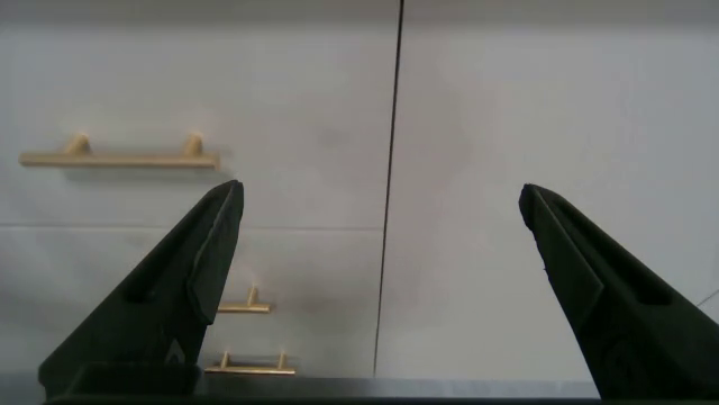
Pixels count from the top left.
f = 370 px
(1) Of the surface at (233, 153) and the surface at (258, 57), which one is farther from the camera? Reply in plain English.
Solution: That would be the surface at (233, 153).
(2) The surface at (176, 208) vs the surface at (502, 80): is the first one nearer the camera? Reply YES or NO.
Solution: NO
(3) The surface at (29, 210) and the surface at (325, 84): which of them is farther from the lens? Reply in plain English.
Solution: I'd go with the surface at (29, 210).
